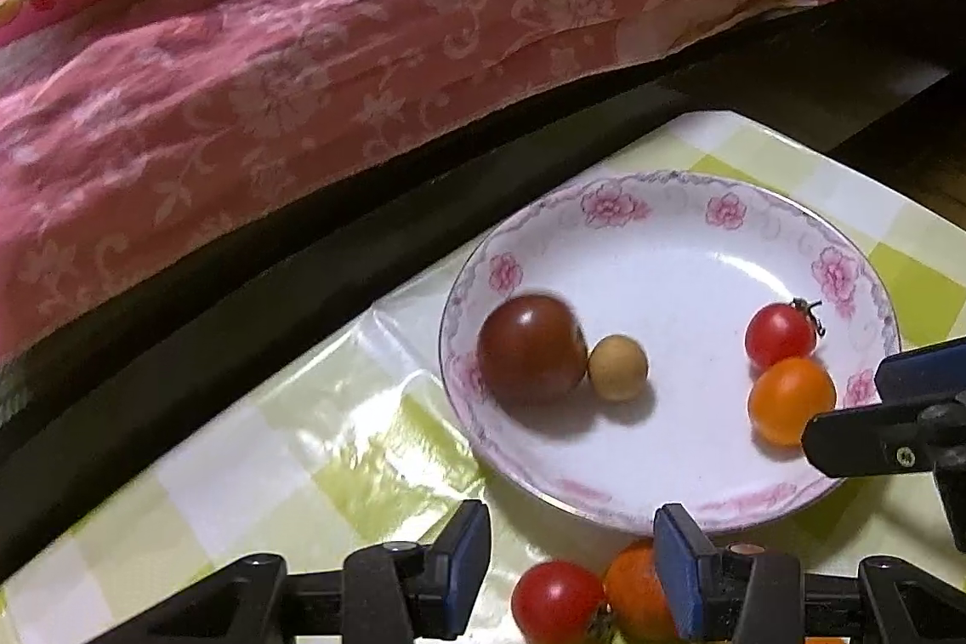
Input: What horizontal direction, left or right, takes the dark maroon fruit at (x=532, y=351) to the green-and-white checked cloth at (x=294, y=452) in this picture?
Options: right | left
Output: left
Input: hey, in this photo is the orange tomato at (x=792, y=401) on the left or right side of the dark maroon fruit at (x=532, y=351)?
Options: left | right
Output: right
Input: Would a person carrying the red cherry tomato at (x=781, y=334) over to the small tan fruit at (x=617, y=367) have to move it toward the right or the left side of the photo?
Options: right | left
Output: left
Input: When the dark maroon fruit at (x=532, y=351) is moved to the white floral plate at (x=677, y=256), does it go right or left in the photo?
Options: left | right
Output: right
